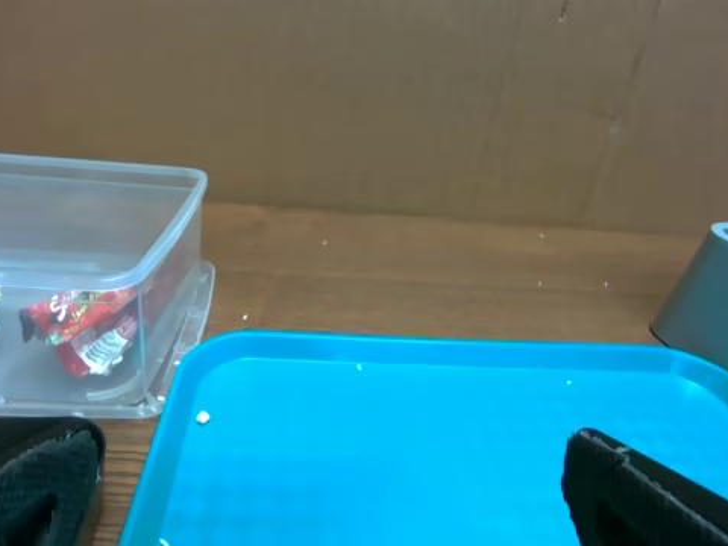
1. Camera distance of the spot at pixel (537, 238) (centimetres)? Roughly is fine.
60 centimetres.
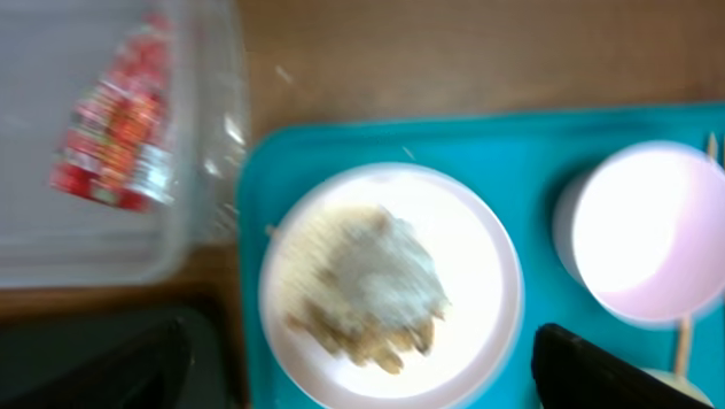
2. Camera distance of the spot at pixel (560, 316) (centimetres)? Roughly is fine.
29 centimetres.
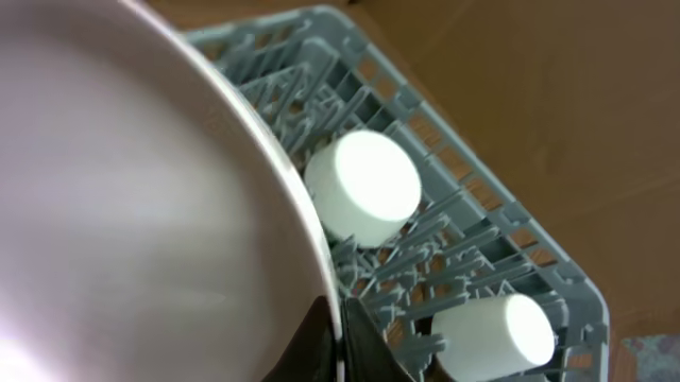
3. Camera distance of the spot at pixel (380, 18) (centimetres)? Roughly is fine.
65 centimetres.
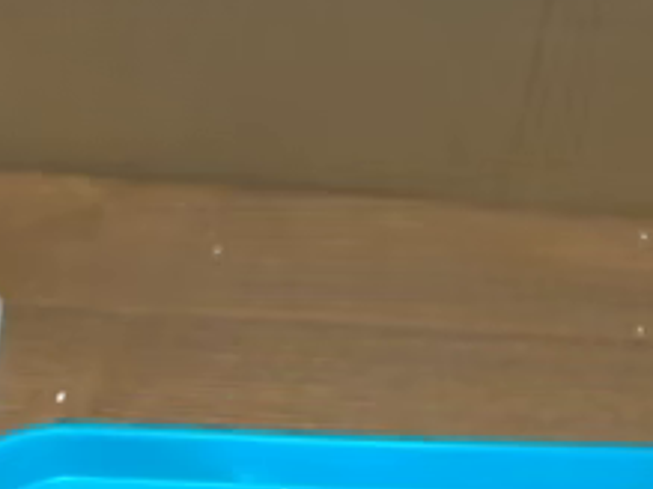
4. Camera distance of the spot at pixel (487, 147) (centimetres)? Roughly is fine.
62 centimetres.
